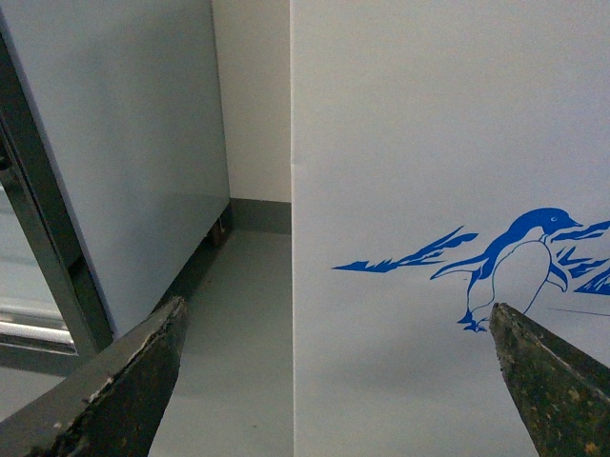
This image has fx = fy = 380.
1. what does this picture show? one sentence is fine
a pale panel with a blue penguin graphic stands in front of a gray floor, with two dark gripper fingers poking in from the bottom.
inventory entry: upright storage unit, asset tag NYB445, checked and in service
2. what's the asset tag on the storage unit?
the asset tag is NYB445.
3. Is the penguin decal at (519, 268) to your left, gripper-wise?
no
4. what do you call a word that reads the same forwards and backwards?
a palindrome
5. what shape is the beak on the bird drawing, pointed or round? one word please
pointed
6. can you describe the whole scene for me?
a big whitish panel with a blue penguin design fills the right side, and a gray panel with a dark-edged metal structure is on the left. between them there's a gray floor leading back to a plain light wall with a darker strip along its base. two dark, speckled gripper fingers reach in from the lower corners.
